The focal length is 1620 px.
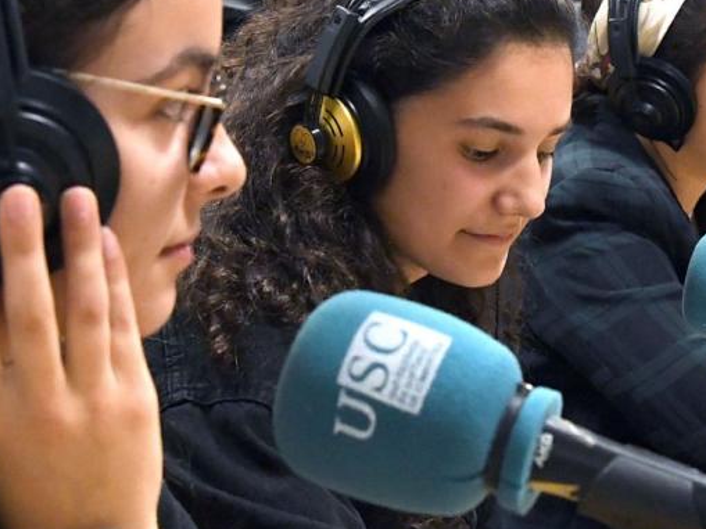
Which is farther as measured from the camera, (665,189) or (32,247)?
(665,189)

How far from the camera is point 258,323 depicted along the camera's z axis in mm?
1421

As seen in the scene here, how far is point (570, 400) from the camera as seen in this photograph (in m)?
2.08

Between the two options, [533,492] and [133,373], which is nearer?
[533,492]

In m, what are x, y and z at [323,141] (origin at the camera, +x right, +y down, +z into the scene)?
(-0.03, -0.12, 1.53)

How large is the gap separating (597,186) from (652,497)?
4.63 ft

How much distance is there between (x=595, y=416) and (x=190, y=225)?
1113mm

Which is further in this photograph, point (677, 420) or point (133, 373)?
point (677, 420)

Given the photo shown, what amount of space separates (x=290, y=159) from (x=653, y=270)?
68 cm

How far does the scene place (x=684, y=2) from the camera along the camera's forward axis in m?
2.20

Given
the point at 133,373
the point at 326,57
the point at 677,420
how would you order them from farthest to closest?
1. the point at 677,420
2. the point at 326,57
3. the point at 133,373

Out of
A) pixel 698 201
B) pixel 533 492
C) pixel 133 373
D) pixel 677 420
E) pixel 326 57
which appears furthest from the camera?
pixel 698 201

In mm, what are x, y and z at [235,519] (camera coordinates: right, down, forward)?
(-95, 206, 1313)

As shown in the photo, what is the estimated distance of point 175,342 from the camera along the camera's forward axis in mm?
1399

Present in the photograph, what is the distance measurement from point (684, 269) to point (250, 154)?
0.85 meters

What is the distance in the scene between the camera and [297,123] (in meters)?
1.56

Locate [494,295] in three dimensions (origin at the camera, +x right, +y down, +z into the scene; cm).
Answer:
(15, 3, 178)

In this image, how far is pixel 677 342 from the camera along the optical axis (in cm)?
199

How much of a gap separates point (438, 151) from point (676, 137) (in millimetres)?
697

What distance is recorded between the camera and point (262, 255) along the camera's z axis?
149 centimetres

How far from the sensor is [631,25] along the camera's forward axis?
6.97 feet

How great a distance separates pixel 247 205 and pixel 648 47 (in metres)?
0.84

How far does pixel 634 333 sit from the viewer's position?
1995 mm
